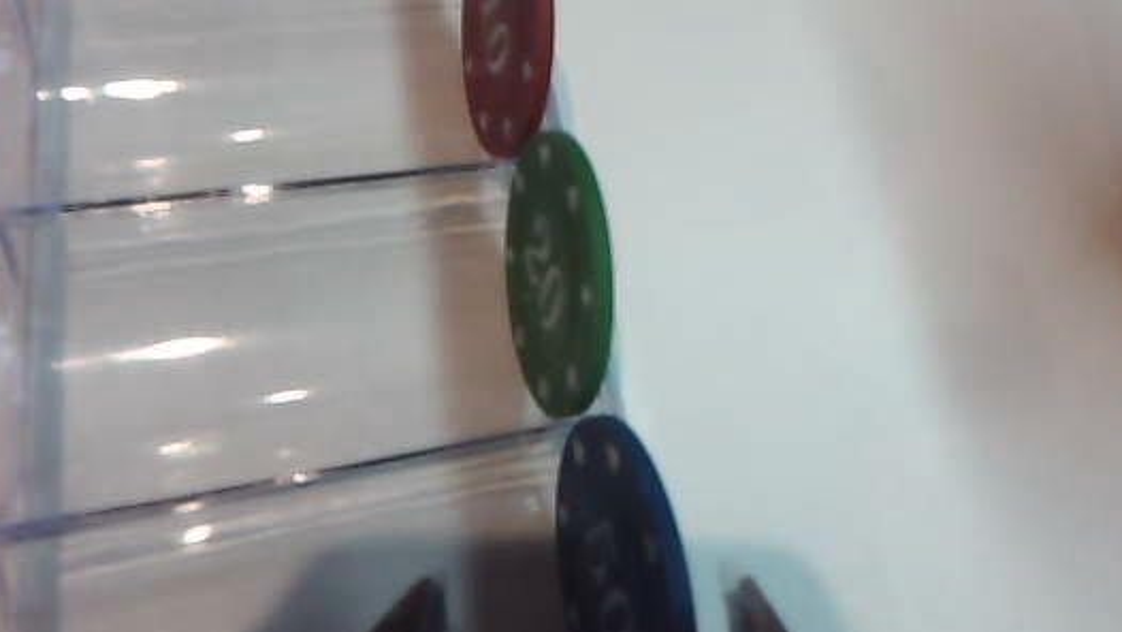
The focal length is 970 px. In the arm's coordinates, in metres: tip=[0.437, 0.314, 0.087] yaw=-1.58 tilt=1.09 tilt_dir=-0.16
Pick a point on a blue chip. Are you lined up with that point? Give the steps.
Blue chip: at (621, 566)
Spot straight below the gripper: (539, 614)
Gap right in the image ≈ 0.006 m
Gap up in the image ≈ 0.003 m
Image right, in the arm's axes = (cos(yaw), sin(yaw)) = (cos(-1.58), sin(-1.58)) = (-0.009, -1.000)
Image up, in the arm's axes = (-sin(yaw), cos(yaw)) = (1.000, -0.009)
Move = gap right × image right + gap up × image up = 0.006 × (-0.009, -1.000) + 0.003 × (1.000, -0.009) = (0.003, -0.006) m
New position = tip + move = (0.437, 0.314) + (0.003, -0.006) = (0.440, 0.308) m
Length of the move = √(0.003² + (-0.006)²) = 0.007 m
Lined up (within 0.02 m)? 0.007 < 0.02, so yes
